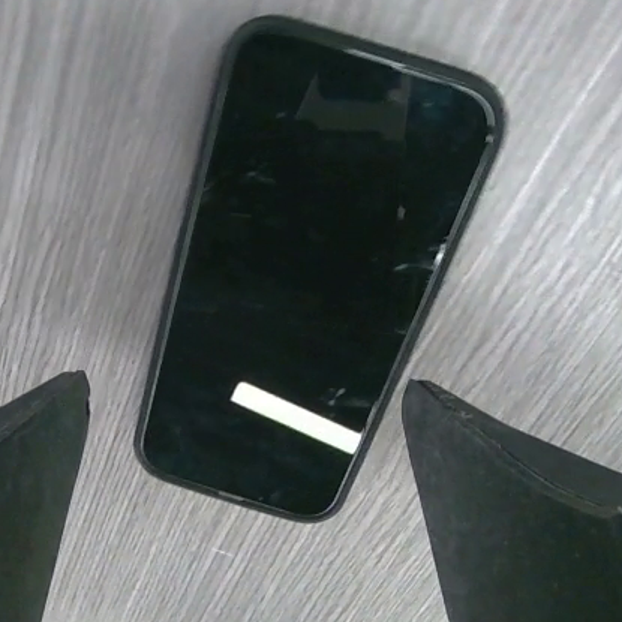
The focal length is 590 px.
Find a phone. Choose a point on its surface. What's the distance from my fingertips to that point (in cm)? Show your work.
Where the fingertips would meet: pixel (242, 392), depth ~ 14.9 cm
Phone: pixel (349, 149), depth ~ 15.6 cm
Ahead = object depth - fingertip depth = 15.6 - 14.9 = 0.7 cm
Right of the fingertips ~ 2.8 cm
Down from the fingertips ~ -6.4 cm
Straight-line distance = sqrt(ahead**2 + right**2 + down**2) = sqrt(0.7**2 + 2.8**2 + (-6.4)**2) = 7.0 cm
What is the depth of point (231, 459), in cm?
20.1
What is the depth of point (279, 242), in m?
0.17
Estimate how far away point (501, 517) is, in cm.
9.1
